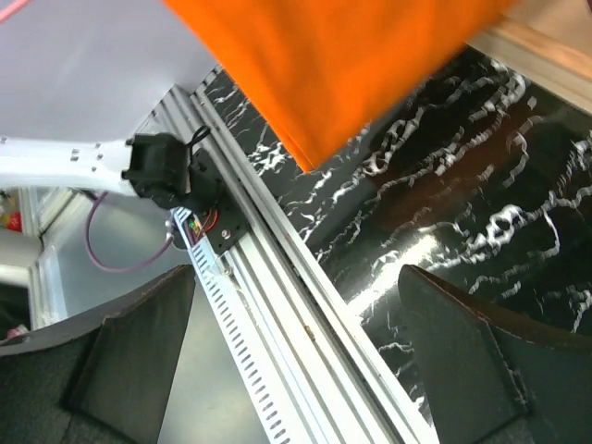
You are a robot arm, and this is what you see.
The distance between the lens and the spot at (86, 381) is 8 cm.
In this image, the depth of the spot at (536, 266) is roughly 33 cm.
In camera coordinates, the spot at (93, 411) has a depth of 8 cm.
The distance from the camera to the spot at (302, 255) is 47 cm.
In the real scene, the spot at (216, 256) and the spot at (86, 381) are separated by 48 cm, point to point.
